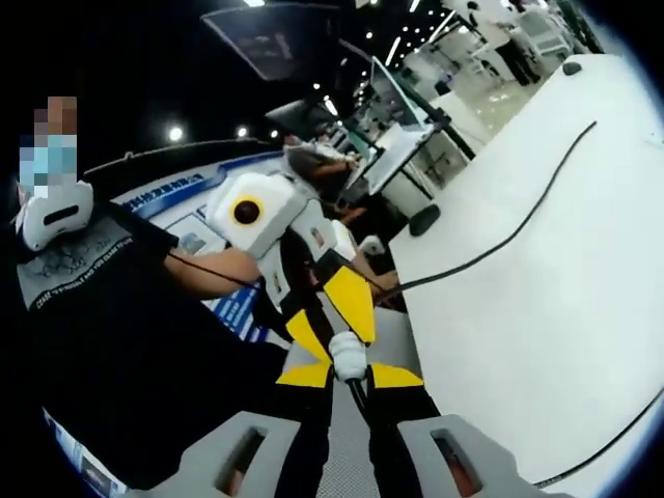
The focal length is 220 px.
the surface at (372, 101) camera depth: 442.5 cm
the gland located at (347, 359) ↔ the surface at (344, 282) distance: 5.0 cm
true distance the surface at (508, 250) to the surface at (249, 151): 402.5 cm
